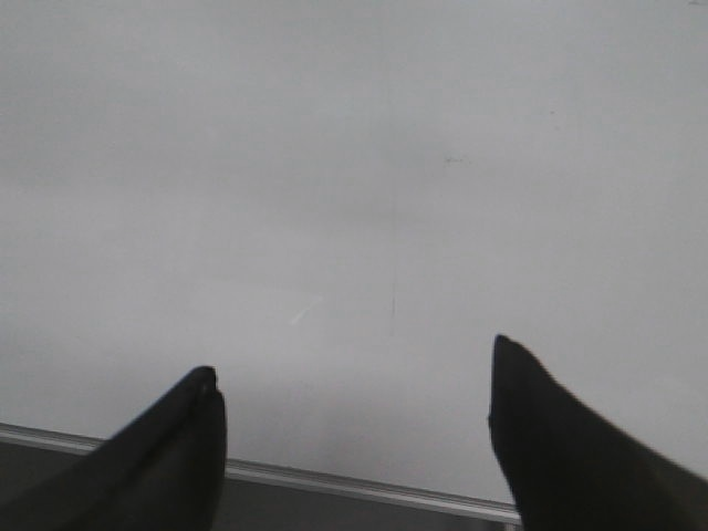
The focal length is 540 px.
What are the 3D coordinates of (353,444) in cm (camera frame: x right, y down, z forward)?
(-0.3, 12.5, 35.6)

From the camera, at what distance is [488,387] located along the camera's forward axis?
33.1 centimetres

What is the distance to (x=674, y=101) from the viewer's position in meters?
0.271

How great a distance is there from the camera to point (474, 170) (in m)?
0.289

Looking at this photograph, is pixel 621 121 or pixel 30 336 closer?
pixel 621 121

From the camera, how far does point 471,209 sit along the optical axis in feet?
0.971

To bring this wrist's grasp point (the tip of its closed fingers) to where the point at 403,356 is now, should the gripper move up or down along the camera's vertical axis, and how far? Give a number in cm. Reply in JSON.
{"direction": "down", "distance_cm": 3.1}

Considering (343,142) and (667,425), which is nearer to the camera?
(343,142)

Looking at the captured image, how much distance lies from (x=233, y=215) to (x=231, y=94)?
0.066m

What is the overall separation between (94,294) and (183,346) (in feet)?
0.203

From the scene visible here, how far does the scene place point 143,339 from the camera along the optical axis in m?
0.342

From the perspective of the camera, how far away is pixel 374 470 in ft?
1.178

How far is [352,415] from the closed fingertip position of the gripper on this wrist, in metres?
0.243

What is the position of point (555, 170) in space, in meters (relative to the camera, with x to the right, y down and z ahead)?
(0.104, -0.044, 0.286)

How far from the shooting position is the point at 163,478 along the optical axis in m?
0.084

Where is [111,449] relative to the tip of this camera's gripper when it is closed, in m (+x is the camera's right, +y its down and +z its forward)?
(-0.038, -0.003, -0.036)

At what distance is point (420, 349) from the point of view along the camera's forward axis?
0.325m

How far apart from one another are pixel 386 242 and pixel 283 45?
11.7 cm

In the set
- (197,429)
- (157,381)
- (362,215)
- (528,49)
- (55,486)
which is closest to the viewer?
(55,486)

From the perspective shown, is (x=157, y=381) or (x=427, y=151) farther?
(x=157, y=381)

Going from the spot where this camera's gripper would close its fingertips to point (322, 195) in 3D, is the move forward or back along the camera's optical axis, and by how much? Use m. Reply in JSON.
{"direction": "forward", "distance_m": 0.184}

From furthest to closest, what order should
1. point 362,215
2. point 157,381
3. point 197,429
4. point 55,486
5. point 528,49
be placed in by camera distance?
1. point 157,381
2. point 362,215
3. point 528,49
4. point 197,429
5. point 55,486

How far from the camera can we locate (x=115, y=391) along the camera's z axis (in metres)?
0.358

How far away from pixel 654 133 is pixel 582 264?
7.6cm

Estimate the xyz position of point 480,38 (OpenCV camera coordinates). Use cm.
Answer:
(6.0, -10.6, 26.9)

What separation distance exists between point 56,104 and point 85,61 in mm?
30

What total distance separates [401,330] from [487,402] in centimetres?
7.2
